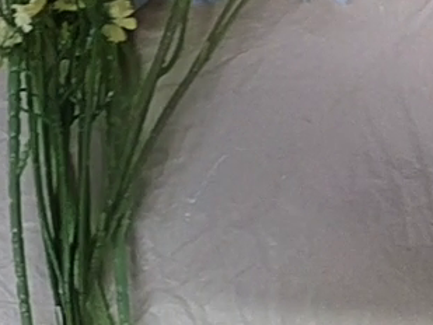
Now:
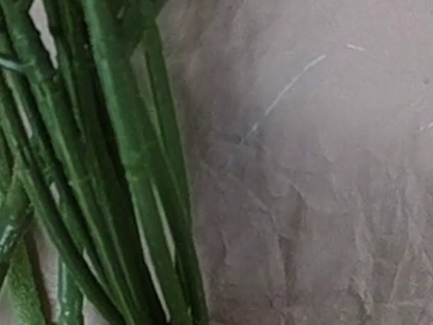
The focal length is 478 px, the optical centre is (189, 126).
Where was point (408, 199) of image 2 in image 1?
[279, 216]
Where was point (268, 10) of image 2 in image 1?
[198, 138]
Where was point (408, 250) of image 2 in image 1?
[285, 241]
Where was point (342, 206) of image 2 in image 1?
[246, 224]
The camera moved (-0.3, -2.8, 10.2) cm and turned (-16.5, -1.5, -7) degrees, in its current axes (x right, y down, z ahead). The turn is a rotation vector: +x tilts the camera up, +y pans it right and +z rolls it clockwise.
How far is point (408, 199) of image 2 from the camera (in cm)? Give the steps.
Match in image 1: (279, 216)
Lens distortion: too large to triangulate
Estimated depth ~ 8.7 cm
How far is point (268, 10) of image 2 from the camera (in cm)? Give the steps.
Match in image 1: (198, 138)
Lens distortion: small
Without the rotation = (198, 138) rotated by (16.5, 1.5, 7) degrees = (218, 0)
Parallax in x = 218 - 268 = -50 px
Pixels from centre = 218 - 189 = 29 px
Depth = (focal length * move right - pixels from centre * move ahead) / parallax = (478 * (-0.3) - 29 * 10.2) / (-50) = (-143.4 - 295.8) / (-50) = -439.2 / (-50) = 8.8 cm
